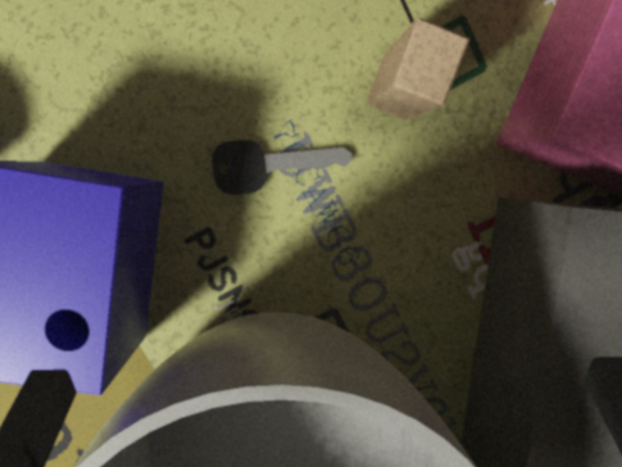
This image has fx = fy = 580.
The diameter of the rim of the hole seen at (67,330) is 0.5 inches.
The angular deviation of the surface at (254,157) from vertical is 90 deg.
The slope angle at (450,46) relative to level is 0 deg.
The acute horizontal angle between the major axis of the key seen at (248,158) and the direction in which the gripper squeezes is 4 deg.
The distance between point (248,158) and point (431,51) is 3.2 inches.
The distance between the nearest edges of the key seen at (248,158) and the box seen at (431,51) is 0.7 inches.
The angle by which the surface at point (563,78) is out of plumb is 0 deg.
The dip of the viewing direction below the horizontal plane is 83 deg.
